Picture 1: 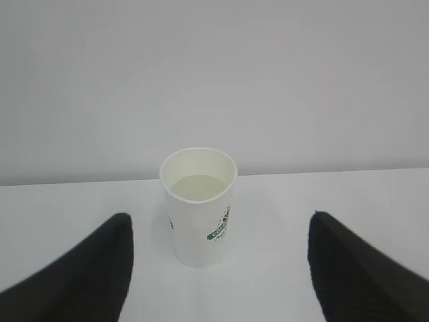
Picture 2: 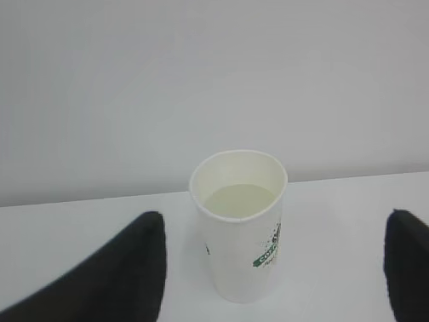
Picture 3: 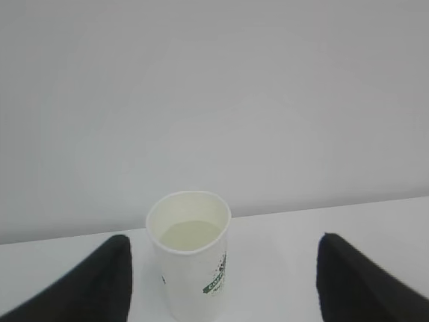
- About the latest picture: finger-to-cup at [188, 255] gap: 19 centimeters
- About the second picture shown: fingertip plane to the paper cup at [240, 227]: 16 centimeters
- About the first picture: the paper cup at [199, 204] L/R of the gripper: left
